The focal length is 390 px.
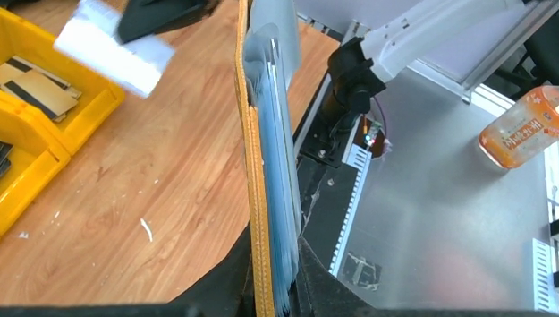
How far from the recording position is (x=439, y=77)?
866 mm

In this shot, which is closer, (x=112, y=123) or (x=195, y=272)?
(x=195, y=272)

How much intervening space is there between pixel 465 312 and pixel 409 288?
58.0 centimetres

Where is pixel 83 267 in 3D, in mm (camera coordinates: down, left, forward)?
(126, 228, 439)

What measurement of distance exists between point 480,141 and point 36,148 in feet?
2.51

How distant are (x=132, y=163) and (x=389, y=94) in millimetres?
510

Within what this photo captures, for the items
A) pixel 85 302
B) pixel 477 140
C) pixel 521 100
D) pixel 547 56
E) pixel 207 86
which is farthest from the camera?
pixel 547 56

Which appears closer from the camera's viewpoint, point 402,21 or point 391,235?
point 402,21

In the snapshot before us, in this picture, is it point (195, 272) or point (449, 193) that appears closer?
point (195, 272)

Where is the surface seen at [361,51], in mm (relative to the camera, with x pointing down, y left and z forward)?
(-153, -118, 567)

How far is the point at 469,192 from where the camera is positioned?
0.70 m

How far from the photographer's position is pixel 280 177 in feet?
0.29

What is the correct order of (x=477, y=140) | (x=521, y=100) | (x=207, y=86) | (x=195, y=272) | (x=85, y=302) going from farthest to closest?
(x=477, y=140), (x=521, y=100), (x=207, y=86), (x=195, y=272), (x=85, y=302)

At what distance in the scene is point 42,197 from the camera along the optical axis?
467 mm

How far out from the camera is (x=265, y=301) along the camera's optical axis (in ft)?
0.25

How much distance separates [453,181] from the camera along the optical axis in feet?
2.32

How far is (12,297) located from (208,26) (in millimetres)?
530

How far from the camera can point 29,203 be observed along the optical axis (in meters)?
0.43

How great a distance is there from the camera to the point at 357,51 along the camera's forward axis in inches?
22.46

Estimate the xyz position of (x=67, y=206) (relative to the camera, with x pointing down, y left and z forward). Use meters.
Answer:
(0.059, 0.262, 0.471)

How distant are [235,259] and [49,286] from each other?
0.41 m

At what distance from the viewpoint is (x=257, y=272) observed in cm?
8.7

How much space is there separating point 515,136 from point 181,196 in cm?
60.4
